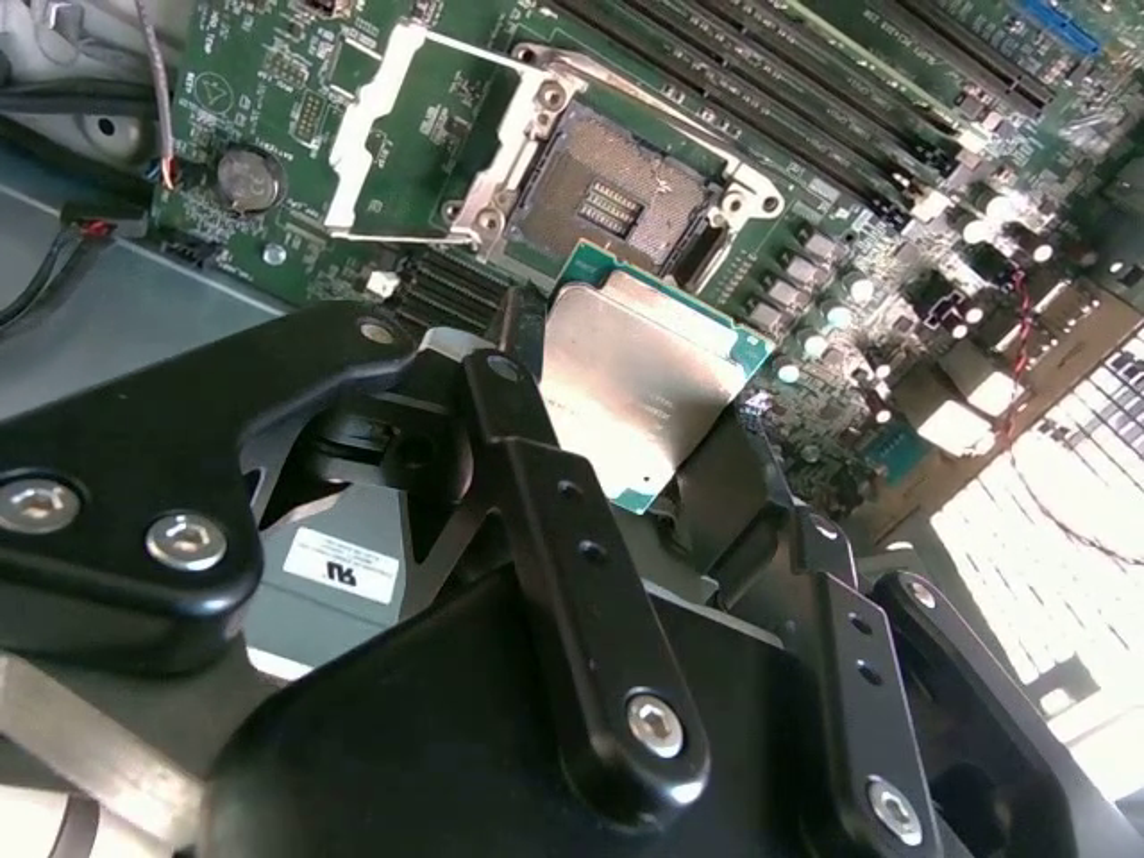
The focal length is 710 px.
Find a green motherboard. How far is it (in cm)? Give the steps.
Position in the image: (835, 174)
Opposite edges: (185, 255), (1084, 255)
Apparent size = 1084 - 185 = 899 px
Actual size ≈ 32.0 cm
Depth = focal length * actual size / apparent size = 710 * 32.0 / 899 = 25.3 cm
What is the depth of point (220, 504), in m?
0.066
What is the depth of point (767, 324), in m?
0.263
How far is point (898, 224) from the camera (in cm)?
22.9
